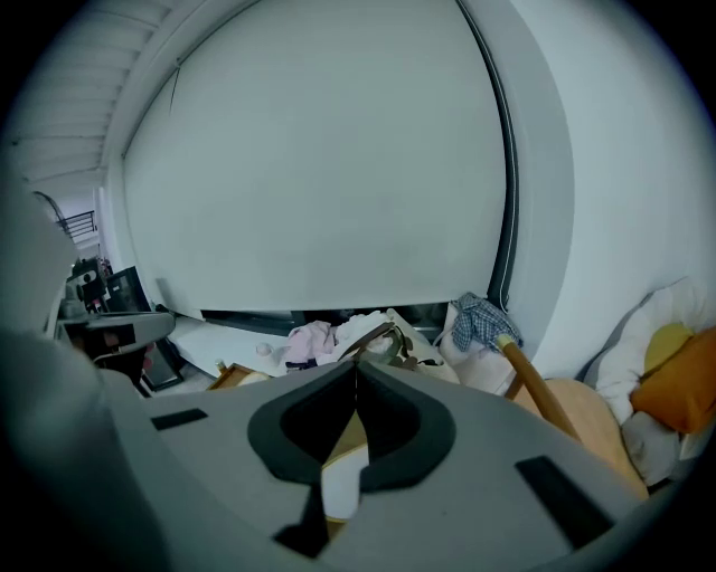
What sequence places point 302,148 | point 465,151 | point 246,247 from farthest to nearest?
1. point 246,247
2. point 302,148
3. point 465,151

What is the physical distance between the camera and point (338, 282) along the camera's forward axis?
2.233 feet

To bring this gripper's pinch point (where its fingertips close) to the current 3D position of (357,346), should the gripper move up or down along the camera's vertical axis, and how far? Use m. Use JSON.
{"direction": "down", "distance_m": 0.170}

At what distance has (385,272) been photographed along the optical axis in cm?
63.9

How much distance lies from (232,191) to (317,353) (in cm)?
79.7

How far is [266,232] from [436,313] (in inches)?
35.91

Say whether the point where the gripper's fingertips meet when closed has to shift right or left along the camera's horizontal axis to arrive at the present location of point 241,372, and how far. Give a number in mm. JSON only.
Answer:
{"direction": "left", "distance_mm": 309}

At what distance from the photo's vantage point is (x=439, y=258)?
591 mm

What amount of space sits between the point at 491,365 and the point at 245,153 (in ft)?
3.76

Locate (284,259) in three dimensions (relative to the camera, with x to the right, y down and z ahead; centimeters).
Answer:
(-30.1, -10.0, 66.3)

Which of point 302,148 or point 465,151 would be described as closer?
point 465,151

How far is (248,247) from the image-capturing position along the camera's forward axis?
2.157ft

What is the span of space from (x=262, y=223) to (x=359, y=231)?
15.54 inches

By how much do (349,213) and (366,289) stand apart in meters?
0.30

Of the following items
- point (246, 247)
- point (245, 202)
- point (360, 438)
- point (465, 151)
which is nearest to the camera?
point (360, 438)

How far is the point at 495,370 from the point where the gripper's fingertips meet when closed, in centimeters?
53.8

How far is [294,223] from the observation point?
59.6 cm

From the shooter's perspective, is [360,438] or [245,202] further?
[245,202]

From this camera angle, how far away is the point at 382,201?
0.53m

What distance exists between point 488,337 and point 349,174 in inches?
26.66

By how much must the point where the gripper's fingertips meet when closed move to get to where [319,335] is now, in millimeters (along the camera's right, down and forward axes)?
(-169, 187, 644)

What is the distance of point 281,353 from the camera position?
80.4cm

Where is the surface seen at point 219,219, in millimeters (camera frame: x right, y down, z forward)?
(-628, -294, 619)

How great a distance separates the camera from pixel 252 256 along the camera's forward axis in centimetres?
67.3

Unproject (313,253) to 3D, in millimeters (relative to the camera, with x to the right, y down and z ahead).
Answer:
(-170, -119, 637)

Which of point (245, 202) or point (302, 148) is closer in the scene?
point (302, 148)

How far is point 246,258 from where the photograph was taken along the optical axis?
68.1 cm
